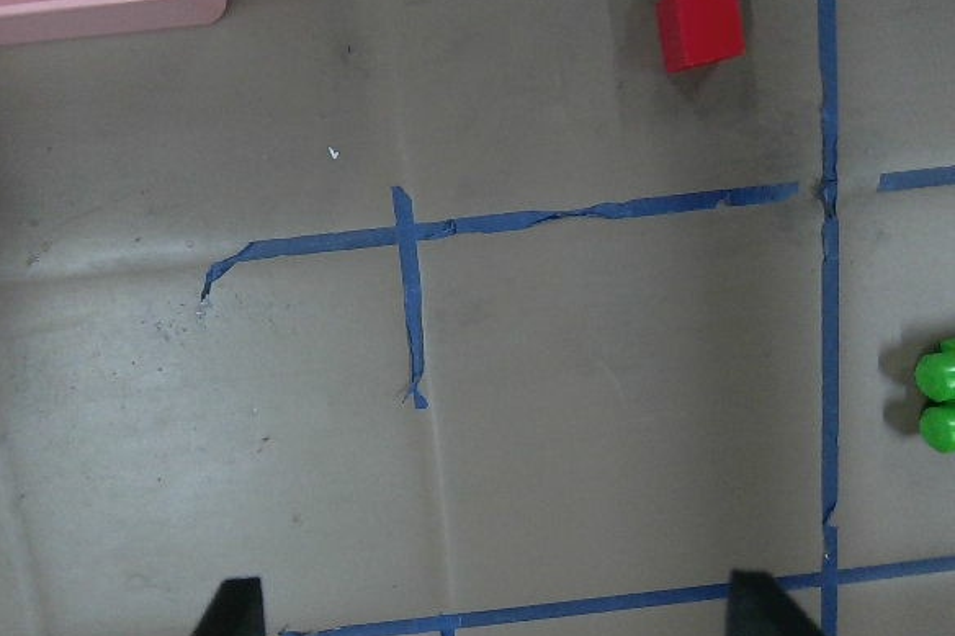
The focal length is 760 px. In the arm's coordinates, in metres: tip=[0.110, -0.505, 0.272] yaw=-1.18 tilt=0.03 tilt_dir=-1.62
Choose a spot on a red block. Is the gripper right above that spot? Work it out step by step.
Red block: at (699, 10)
Spot straight below the gripper: (443, 358)
Offset right in the picture ≈ 0.127 m
Offset up in the picture ≈ 0.178 m
Picture right, in the arm's axes = (cos(yaw), sin(yaw)) = (cos(-1.18), sin(-1.18)) = (0.381, -0.925)
Picture up, in the arm's axes = (-sin(yaw), cos(yaw)) = (0.925, 0.381)
Move = offset right · picture right + offset up · picture up = 0.127 · (0.381, -0.925) + 0.178 · (0.925, 0.381) = (0.213, -0.050) m
Goal = tip + move = (0.110, -0.505) + (0.213, -0.050) = (0.323, -0.555) m
Length of the move = √(0.213² + (-0.050)²) = 0.219 m
Lined up (within 0.02 m)? 0.219 ≥ 0.02, so no
